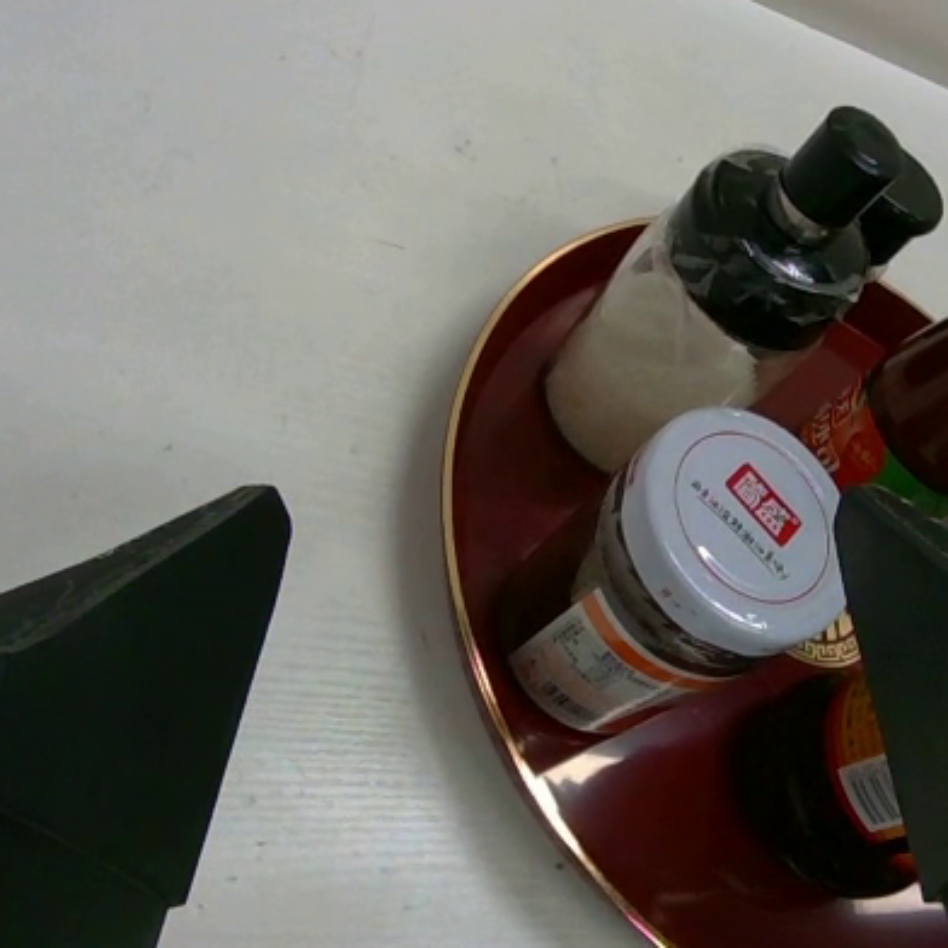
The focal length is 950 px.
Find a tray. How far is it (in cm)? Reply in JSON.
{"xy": [634, 801], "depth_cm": 27.7}
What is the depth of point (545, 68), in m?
0.446
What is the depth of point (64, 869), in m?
0.089
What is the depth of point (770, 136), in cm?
50.4
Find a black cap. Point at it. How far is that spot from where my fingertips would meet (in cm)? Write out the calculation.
Where the fingertips would meet: pixel (556, 508), depth ≈ 14.9 cm
Black cap: pixel (842, 165), depth ≈ 24.1 cm
Ahead = object depth - fingertip depth = 24.1 - 14.9 = 9.2 cm
Right of the fingertips ≈ 7.0 cm
Down from the fingertips ≈ -7.7 cm
Total distance = sqrt(ahead^2 + right^2 + down^2) = sqrt(9.2^2 + 7.0^2 + (-7.7)^2) = 13.9 cm
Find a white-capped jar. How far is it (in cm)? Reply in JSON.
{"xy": [709, 571], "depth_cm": 21.2}
